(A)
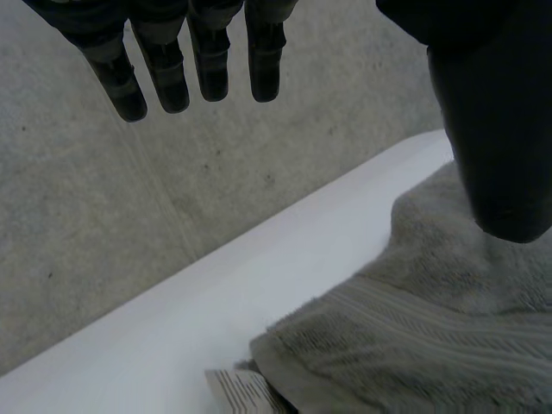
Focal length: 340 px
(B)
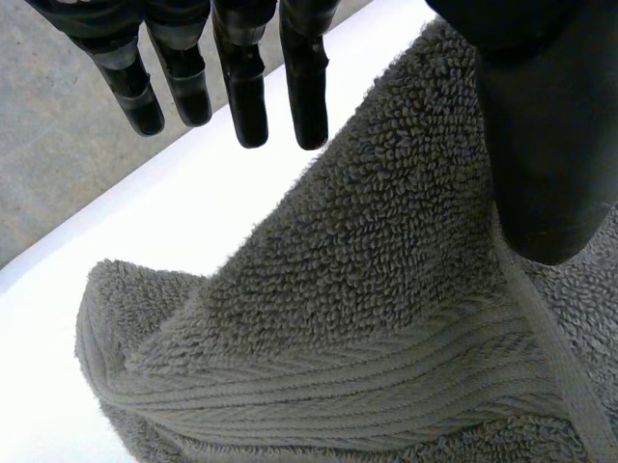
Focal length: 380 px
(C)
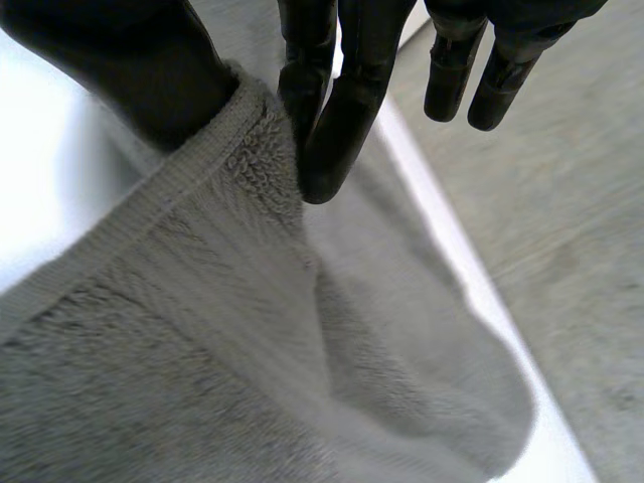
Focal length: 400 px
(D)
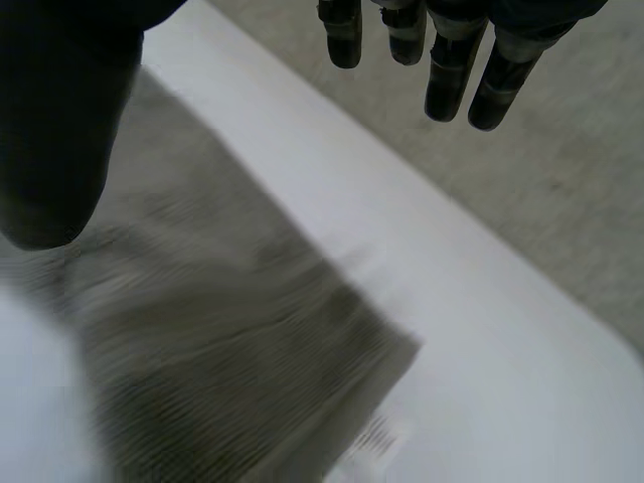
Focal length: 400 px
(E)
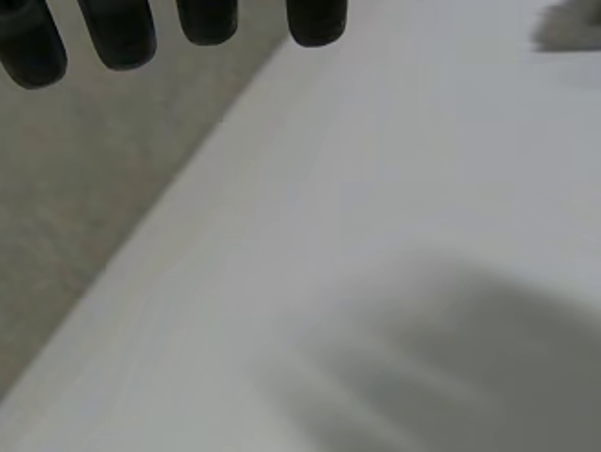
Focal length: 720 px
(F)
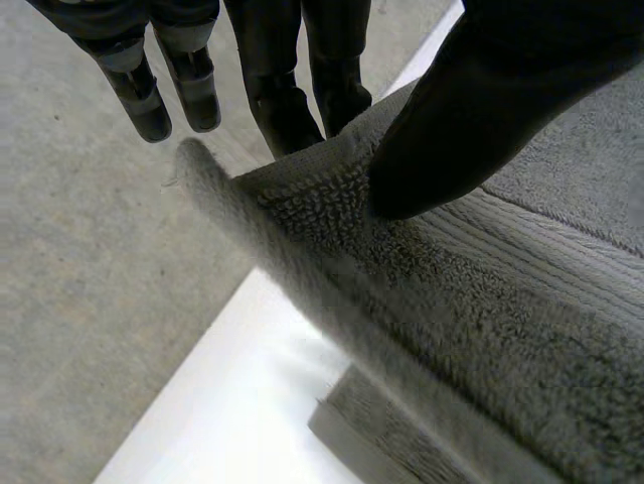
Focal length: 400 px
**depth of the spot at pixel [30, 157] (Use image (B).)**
56.5 cm

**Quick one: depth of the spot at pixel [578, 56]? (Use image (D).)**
49.6 cm

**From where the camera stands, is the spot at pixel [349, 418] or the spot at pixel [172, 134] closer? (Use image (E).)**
the spot at pixel [349, 418]

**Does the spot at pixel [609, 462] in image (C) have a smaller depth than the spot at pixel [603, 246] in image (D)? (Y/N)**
Y

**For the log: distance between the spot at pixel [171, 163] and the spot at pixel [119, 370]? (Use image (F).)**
28.5 cm

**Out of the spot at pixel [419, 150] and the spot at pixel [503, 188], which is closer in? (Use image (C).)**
the spot at pixel [503, 188]

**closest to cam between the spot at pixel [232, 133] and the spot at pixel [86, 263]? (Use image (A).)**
the spot at pixel [86, 263]

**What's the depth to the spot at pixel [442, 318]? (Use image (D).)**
35.5 cm

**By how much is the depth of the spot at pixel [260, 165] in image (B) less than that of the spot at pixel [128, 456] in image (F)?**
7.4 cm

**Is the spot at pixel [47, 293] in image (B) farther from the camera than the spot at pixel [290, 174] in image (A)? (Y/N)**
N

